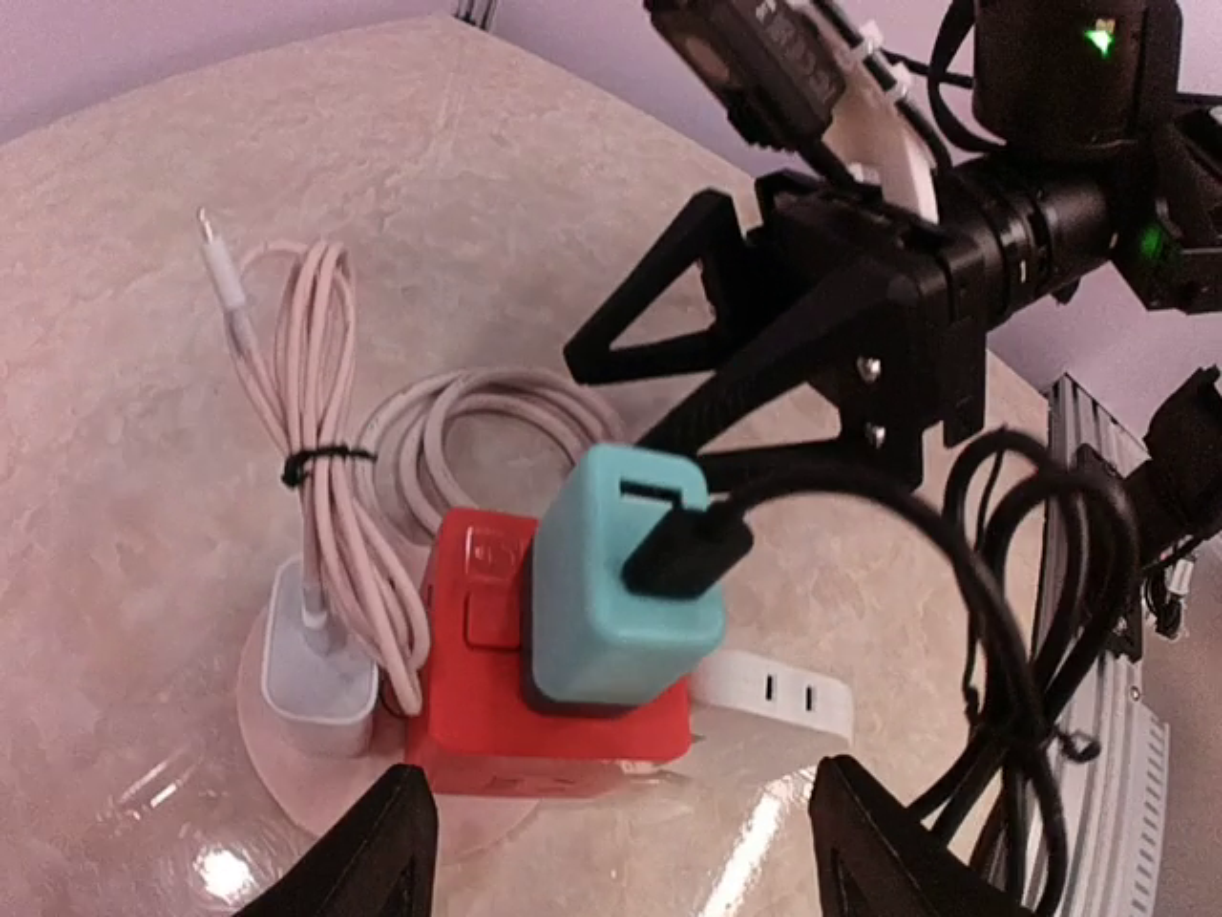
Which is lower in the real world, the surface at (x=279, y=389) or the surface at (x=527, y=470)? The surface at (x=527, y=470).
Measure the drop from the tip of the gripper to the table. 12.5cm.
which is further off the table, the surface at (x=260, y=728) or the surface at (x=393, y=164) The surface at (x=260, y=728).
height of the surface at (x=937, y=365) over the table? 14.8cm.
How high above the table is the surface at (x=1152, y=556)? 3.7cm.
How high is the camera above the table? 22.4cm.
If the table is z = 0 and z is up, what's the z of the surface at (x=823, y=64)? 19.1cm.
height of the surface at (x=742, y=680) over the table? 8.3cm.
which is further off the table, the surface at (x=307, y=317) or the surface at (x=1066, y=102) The surface at (x=1066, y=102).
